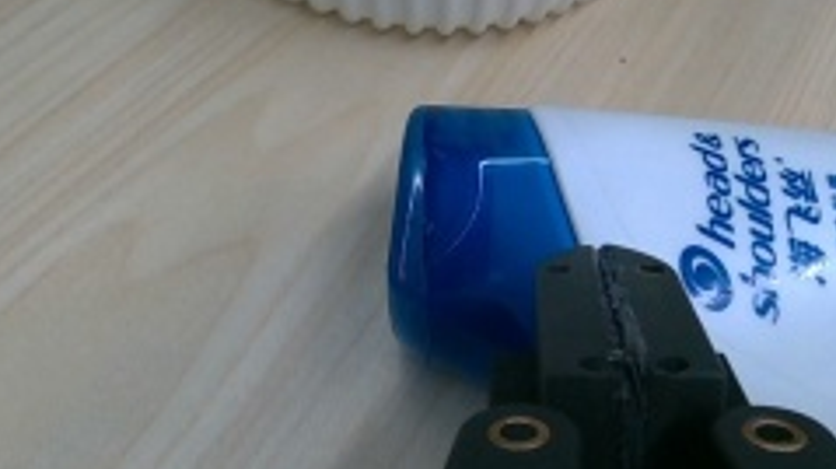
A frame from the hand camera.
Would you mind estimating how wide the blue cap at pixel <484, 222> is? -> 2.4 cm.
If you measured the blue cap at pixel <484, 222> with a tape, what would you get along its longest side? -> 3.8 cm.
